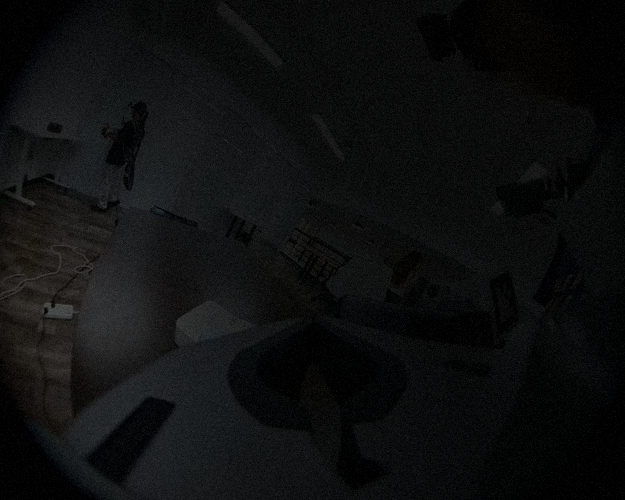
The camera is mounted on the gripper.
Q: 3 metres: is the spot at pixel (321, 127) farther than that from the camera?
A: No.
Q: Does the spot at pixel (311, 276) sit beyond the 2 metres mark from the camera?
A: Yes.
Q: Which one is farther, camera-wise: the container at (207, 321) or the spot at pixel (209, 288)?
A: The spot at pixel (209, 288).
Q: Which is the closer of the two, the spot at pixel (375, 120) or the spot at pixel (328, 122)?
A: The spot at pixel (375, 120).
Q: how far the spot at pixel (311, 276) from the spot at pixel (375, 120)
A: 3.85 metres.
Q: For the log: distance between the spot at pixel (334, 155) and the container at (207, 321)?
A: 4.50 metres.
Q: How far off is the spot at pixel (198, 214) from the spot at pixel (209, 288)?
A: 2.76 metres.
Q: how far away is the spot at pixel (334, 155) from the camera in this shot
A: 3.73 metres.
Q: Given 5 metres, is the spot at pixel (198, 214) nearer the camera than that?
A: Yes.
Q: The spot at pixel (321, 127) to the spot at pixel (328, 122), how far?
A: 0.84 metres.
